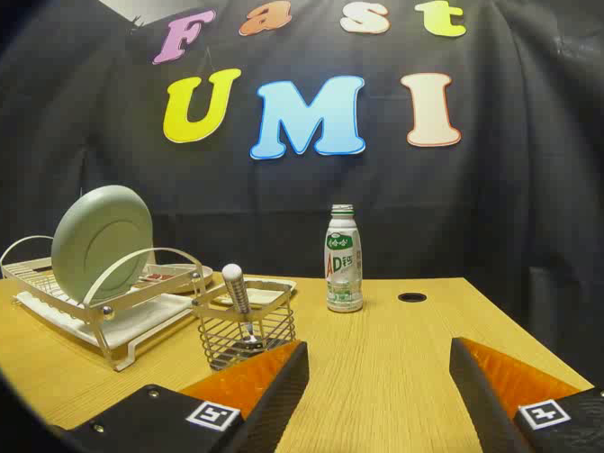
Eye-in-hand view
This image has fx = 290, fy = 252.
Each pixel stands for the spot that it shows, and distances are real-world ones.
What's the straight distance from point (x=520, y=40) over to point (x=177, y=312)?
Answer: 1.282 m
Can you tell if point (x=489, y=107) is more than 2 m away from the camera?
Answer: No
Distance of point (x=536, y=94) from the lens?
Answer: 0.587 m
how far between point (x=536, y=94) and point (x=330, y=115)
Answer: 0.642 m
